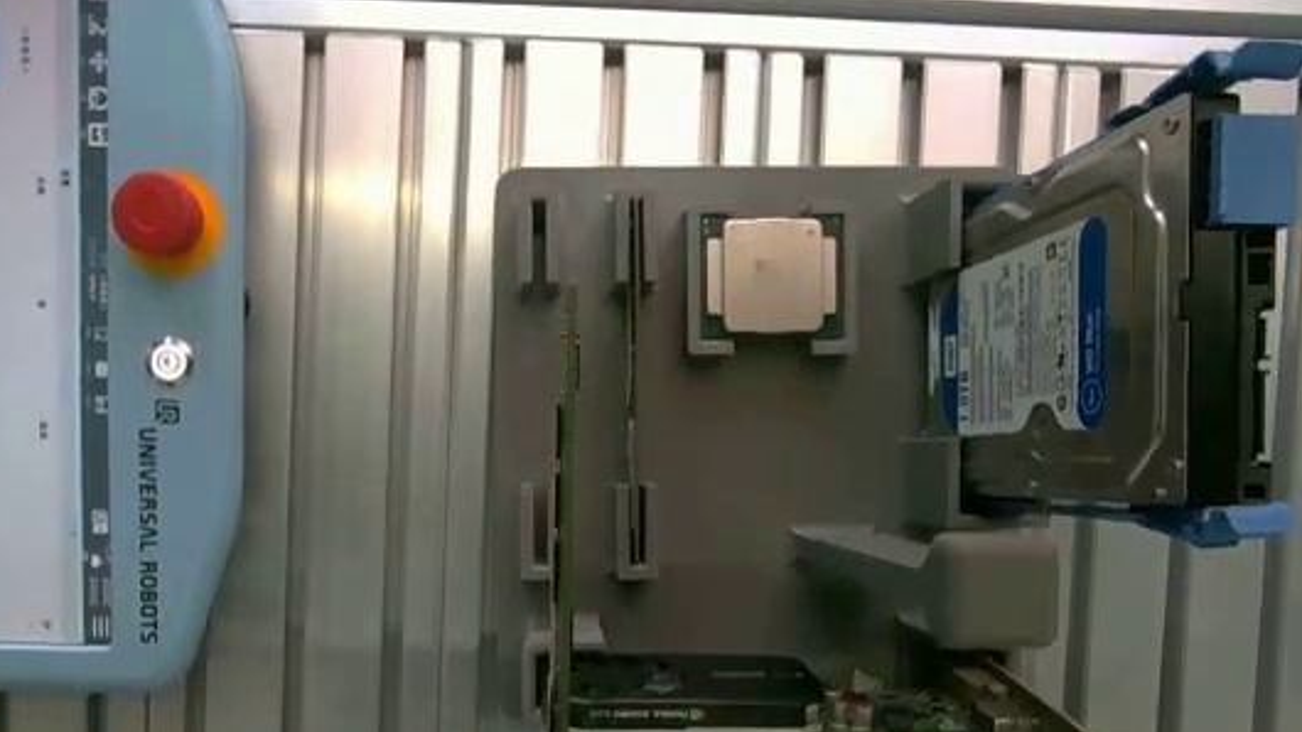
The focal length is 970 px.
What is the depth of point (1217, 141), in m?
0.229
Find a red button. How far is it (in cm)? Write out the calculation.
Position in the image: (158, 217)
Opposite edges: (111, 214), (202, 214)
Size in the image = 202 - 111 = 91 px
Physical size ≈ 3.0 cm
Depth = focal length · physical size / size in the image = 970 · 3.0 / 91 = 32.0 cm
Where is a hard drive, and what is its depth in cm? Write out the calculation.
Position in the image: (1096, 335)
Opposite edges: (1103, 138), (1103, 504)
Size in the image = 504 - 138 = 366 px
Physical size ≈ 10.2 cm
Depth = focal length · physical size / size in the image = 970 · 10.2 / 366 = 27.0 cm
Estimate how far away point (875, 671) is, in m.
0.383
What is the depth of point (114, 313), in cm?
35.1
